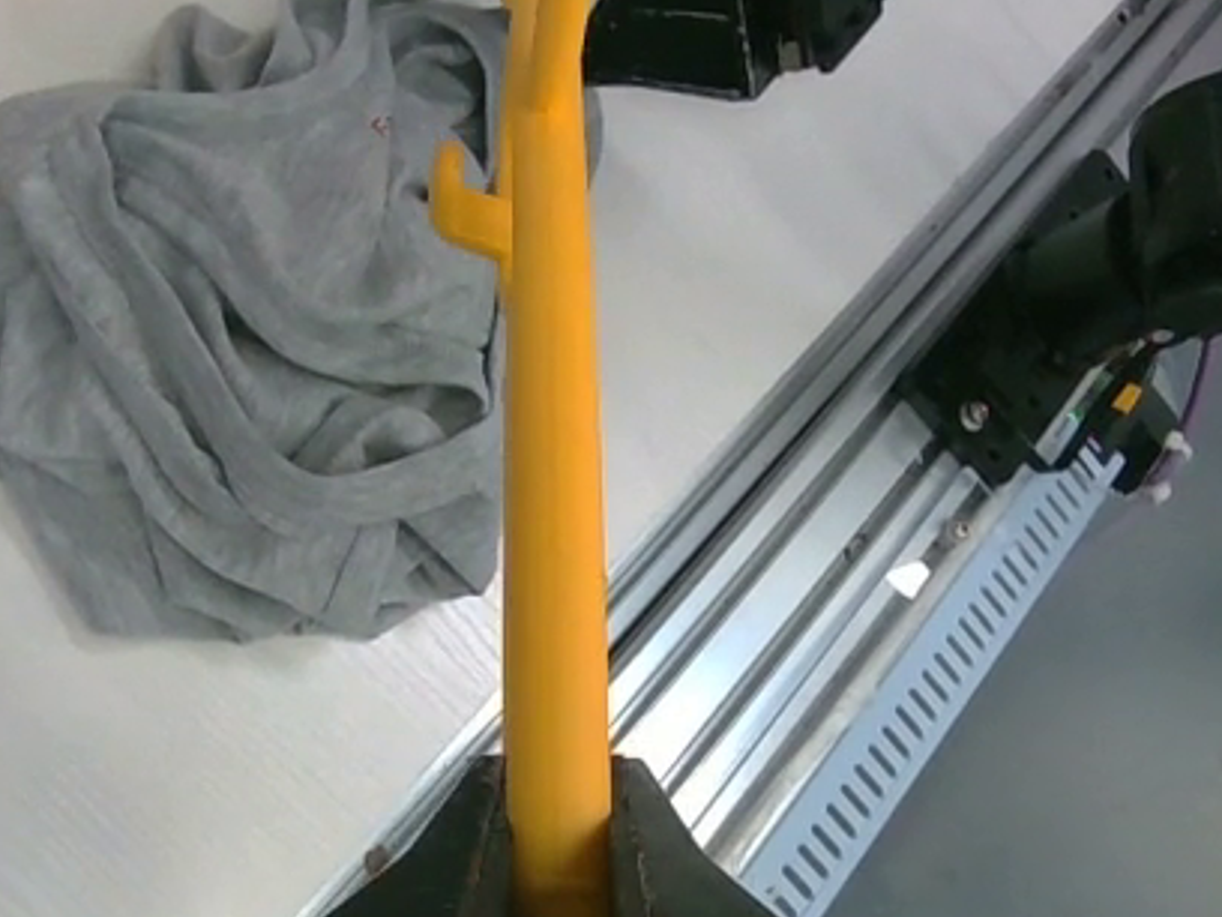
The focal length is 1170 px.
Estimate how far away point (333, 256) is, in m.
0.334
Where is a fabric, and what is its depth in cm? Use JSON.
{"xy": [181, 307], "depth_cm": 31.5}
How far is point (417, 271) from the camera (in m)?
0.350
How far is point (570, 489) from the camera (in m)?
0.130
